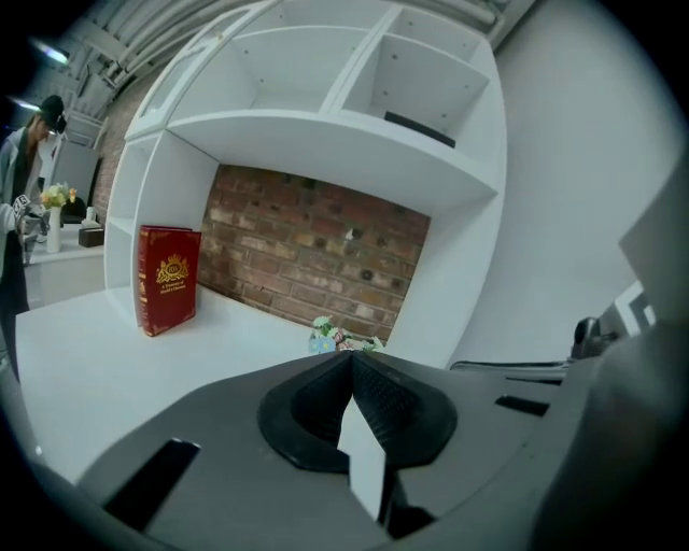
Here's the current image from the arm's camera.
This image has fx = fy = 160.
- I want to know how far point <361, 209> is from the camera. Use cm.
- 48.2 centimeters.
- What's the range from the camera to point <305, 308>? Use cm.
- 53.2 centimeters.
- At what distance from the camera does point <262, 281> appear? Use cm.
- 52.0 centimeters.
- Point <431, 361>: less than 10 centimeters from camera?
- No.
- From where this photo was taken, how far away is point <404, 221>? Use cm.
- 48.5 centimeters.
